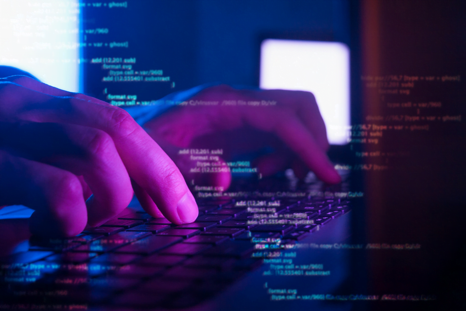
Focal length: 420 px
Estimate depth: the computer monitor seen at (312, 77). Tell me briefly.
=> 1093mm.
